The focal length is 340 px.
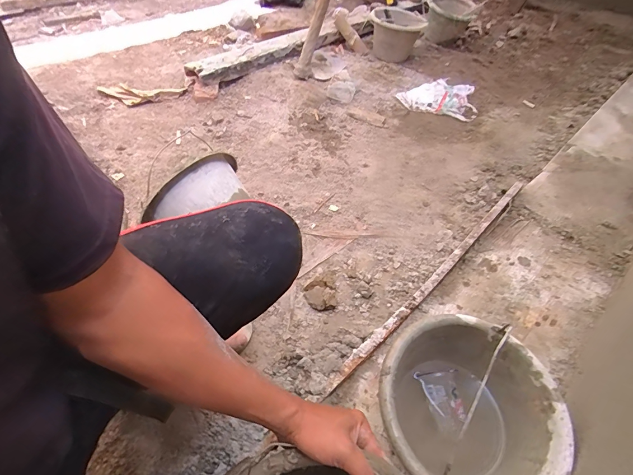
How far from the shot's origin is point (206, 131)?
112.8 cm

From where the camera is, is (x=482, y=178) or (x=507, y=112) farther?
(x=507, y=112)

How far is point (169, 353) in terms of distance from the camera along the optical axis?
1.061ft

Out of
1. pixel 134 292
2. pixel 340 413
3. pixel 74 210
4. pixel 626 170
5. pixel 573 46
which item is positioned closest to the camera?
pixel 74 210

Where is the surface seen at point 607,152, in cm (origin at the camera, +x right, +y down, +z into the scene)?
(89.8, -26.3, 105.4)

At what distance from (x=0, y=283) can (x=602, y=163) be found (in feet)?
4.431

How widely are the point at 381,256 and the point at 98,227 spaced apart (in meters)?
0.673

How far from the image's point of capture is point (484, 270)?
0.817 m

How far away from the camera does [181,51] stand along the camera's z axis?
4.762ft

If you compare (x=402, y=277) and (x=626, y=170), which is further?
(x=626, y=170)

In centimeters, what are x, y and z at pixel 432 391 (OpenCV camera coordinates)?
(19.7, 26.0, 57.8)

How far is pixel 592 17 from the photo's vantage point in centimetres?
155.3

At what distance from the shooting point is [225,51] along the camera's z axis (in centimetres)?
154.9

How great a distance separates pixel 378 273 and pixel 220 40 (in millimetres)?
1394

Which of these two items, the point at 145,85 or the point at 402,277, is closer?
the point at 402,277

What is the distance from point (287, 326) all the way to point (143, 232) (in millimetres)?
423

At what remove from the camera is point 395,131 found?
1.176 metres

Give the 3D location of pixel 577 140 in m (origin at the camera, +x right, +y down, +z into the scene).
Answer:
(0.845, -0.312, 1.105)

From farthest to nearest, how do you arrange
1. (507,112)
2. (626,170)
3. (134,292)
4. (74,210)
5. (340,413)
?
(507,112) → (626,170) → (340,413) → (134,292) → (74,210)

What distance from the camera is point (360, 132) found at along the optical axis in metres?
1.177

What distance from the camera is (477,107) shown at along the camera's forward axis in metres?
1.294

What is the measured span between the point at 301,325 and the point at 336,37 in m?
1.394

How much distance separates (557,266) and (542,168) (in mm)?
378
